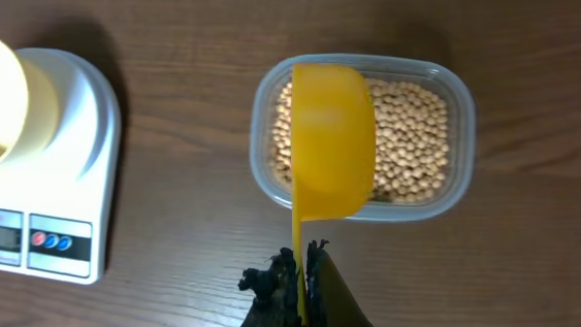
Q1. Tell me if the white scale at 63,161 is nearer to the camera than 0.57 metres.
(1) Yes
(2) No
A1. 1

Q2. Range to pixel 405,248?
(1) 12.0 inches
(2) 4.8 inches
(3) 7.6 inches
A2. 1

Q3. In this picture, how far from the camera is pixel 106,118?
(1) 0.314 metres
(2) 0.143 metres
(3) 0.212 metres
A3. 1

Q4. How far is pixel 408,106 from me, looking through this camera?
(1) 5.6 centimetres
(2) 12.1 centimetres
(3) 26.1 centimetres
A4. 3

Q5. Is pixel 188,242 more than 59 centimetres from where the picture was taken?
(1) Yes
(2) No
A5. 2

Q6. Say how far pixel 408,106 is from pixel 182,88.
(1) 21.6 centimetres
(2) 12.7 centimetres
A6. 1

